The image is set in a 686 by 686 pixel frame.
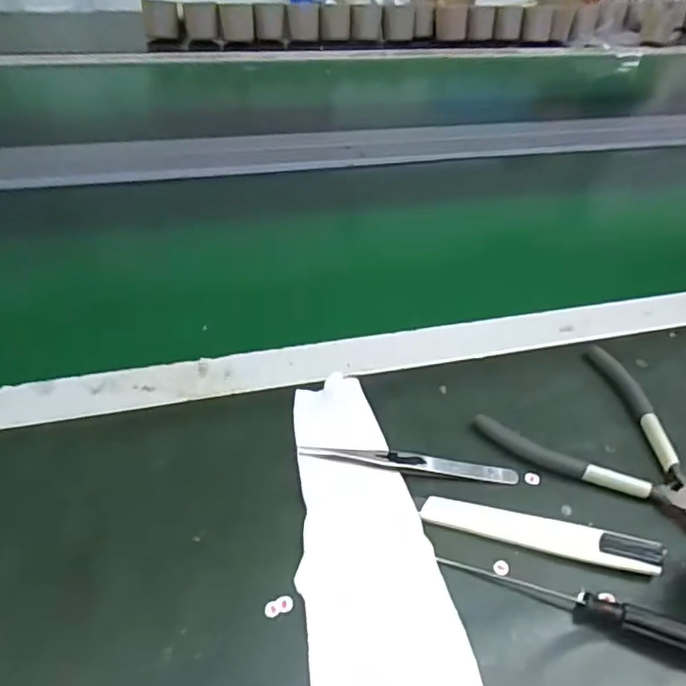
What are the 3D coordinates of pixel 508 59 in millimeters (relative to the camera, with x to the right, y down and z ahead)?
(296, -509, 1036)

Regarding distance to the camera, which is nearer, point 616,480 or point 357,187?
point 616,480

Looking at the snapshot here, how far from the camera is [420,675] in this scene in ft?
0.868

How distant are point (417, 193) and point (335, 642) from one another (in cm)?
82.3

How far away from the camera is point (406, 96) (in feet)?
3.674

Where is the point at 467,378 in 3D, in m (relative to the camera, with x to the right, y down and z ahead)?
(0.087, 0.025, 0.404)

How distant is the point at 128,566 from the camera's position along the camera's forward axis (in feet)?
0.969

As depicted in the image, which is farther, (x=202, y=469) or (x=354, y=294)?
(x=354, y=294)

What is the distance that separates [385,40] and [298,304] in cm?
48.2

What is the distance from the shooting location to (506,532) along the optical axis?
0.317 metres

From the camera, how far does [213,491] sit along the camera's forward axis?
0.332 m

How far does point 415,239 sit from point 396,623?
79.3 cm

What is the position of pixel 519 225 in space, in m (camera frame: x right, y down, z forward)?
(0.299, -0.198, 0.976)

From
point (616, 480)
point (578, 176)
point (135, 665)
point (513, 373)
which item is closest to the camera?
point (135, 665)

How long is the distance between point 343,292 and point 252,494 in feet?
2.310

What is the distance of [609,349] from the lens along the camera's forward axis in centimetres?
43.6

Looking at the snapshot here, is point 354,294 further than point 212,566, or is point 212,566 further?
point 354,294

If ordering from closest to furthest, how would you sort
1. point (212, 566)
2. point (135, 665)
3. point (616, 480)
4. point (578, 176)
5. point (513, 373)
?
point (135, 665)
point (212, 566)
point (616, 480)
point (513, 373)
point (578, 176)

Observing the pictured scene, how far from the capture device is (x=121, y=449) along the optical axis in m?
0.348

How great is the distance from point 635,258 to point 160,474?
0.869 m

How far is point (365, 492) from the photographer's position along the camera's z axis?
1.072ft

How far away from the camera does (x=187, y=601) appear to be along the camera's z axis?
286mm

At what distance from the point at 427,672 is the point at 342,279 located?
783mm
